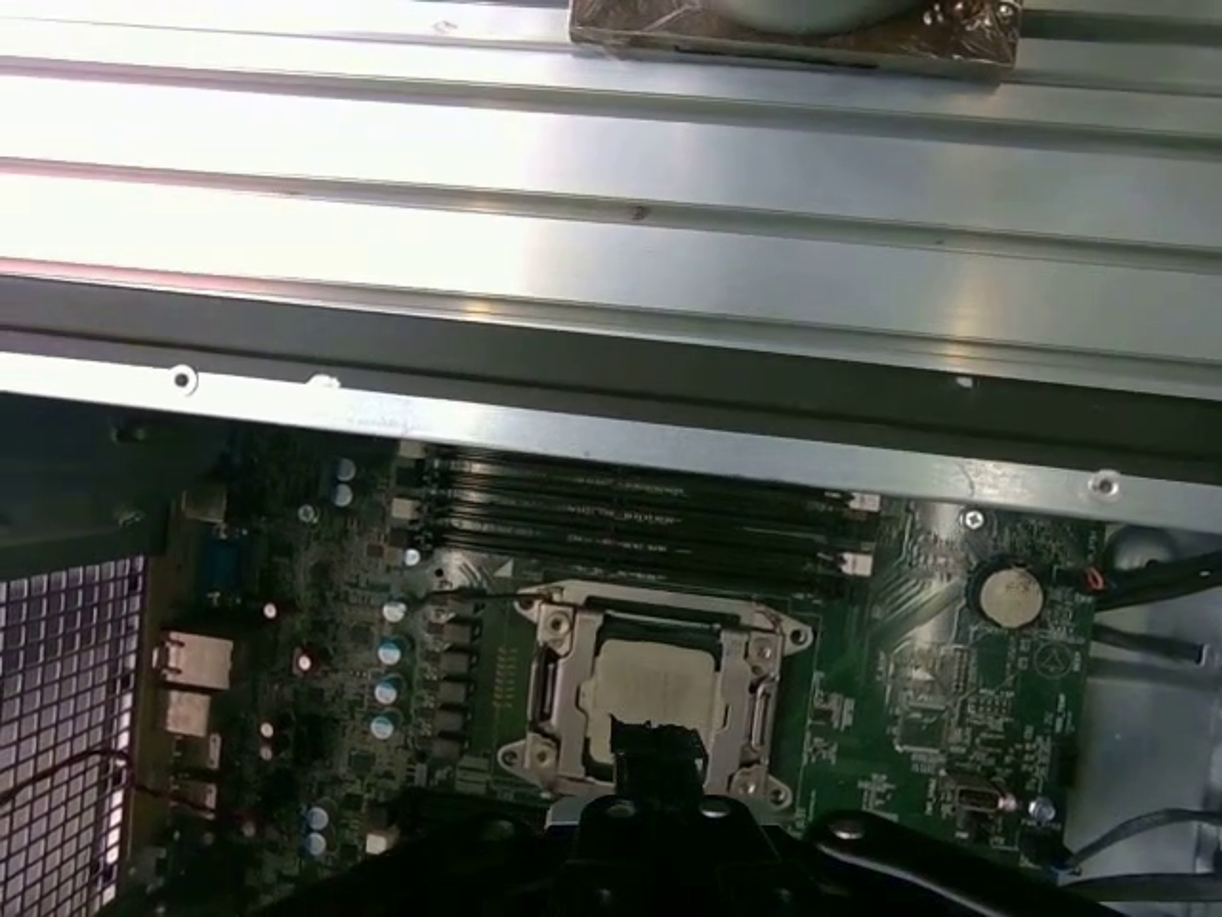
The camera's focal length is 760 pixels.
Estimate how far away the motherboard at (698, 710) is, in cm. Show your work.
Real size ≈ 30.8 cm
Endpoints: (160, 663), (1073, 743)
Size in pixels = √((1073 − 160)² + (743 − 663)²) = 916 px
Distance from the camera = focal length × real size ÷ size in pixels = 760 × 30.8 ÷ 916 = 25.6 cm
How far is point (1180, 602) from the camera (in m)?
0.27
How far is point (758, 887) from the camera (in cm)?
9.1
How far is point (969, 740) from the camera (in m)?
0.26
